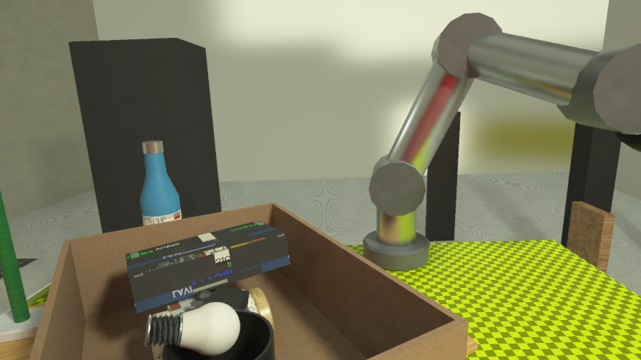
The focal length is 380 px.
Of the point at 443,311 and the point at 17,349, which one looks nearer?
the point at 443,311

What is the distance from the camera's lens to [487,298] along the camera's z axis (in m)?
0.547

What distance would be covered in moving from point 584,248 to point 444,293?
1.747 meters

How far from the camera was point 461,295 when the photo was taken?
55.8cm

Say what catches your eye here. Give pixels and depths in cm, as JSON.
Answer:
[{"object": "bulb", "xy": [196, 329], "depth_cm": 30.7}, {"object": "box", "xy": [204, 263], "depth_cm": 42.1}]

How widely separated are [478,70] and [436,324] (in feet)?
1.248

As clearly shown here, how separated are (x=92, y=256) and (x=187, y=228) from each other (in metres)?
0.127

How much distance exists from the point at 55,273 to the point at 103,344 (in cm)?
12.3

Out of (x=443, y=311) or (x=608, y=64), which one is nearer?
(x=443, y=311)

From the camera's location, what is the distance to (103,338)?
0.479 meters

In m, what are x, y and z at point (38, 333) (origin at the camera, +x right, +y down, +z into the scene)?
(-0.226, 0.123, 0.301)

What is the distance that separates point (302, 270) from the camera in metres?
0.555

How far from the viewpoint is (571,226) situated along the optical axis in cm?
198.0

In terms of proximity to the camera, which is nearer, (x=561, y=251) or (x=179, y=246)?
(x=179, y=246)

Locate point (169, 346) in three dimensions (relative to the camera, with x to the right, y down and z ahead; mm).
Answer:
(-127, 140, 316)

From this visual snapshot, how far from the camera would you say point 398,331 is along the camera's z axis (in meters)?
0.369

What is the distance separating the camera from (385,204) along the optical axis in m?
0.622

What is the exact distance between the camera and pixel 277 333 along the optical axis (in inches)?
18.78
